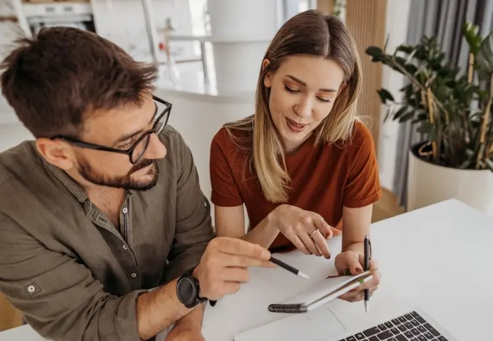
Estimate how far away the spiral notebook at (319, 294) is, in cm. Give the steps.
Edges: (279, 313), (369, 270)
Physical span ≈ 18.8 cm
Span in pixels = √((369 − 279)² + (313 − 270)²) = 100 px
Focal length ≈ 370 px
Depth = focal length × physical span ÷ span in pixels = 370 × 18.8 ÷ 100 = 69.6 cm
